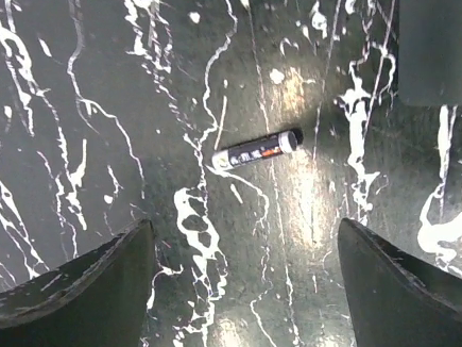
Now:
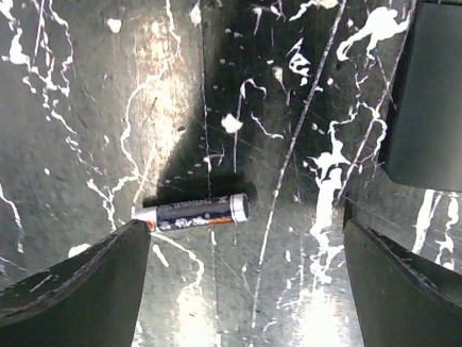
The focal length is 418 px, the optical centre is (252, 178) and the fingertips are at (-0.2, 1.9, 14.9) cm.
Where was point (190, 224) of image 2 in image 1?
[251, 157]
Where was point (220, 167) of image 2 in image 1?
[272, 112]
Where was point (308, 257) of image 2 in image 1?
[350, 185]
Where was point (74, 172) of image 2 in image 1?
[175, 130]
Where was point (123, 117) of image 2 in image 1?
[204, 83]
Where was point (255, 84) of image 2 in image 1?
[290, 43]
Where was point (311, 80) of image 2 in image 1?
[330, 32]
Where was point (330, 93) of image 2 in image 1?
[346, 40]
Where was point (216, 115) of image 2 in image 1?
[265, 71]
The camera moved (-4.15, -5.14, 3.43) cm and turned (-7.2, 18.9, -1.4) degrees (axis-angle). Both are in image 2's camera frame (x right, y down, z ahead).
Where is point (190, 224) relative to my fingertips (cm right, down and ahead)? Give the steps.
Same point in image 1: (251, 157)
Lens distortion: small
Without the rotation = (251, 157) rotated by (7.2, -18.9, 1.4) degrees = (108, 99)
Shift in y = 99 - 224 = -125 px
Pixels from centre = 99 - 178 = -79 px
Depth = (focal length * move down - pixels from centre * move ahead) / shift = (418 * (-5.14) - (-79) * 3.43) / (-125) = (-2148.52 - (-270.97)) / (-125) = -1877.55 / (-125) = 15.0 cm
Right of the camera = (x - centre x) * depth / focal length = (190 - 252) * 15.0 / 418 = -2.2 cm
Down from the camera = (y - centre y) * depth / focal length = (224 - 178) * 15.0 / 418 = 1.7 cm
Offset = (right, down, depth) - fingertips = (-2.2, 1.7, 15.0) - (-0.2, 1.9, 14.9) = (-2.0, -0.2, 0.1) cm
Between the fingers? maybe
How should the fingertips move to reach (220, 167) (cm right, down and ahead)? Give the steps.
Same point in image 1: (272, 112)
Lens distortion: small
Without the rotation = (272, 112) rotated by (7.2, -18.9, 1.4) degrees = (132, 51)
Shift in y = 51 - 167 = -116 px
Pixels from centre = 51 - 178 = -127 px
Depth = (focal length * move down - pixels from centre * move ahead) / shift = (418 * (-5.14) - (-127) * 3.43) / (-116) = (-2148.52 - (-435.61)) / (-116) = -1712.91 / (-116) = 14.8 cm
Right of the camera = (x - centre x) * depth / focal length = (220 - 252) * 14.8 / 418 = -1.1 cm
Down from the camera = (y - centre y) * depth / focal length = (167 - 178) * 14.8 / 418 = -0.4 cm
Offset = (right, down, depth) - fingertips = (-1.1, -0.4, 14.8) - (-0.2, 1.9, 14.9) = (-0.9, -2.3, -0.1) cm
Between the fingers? no
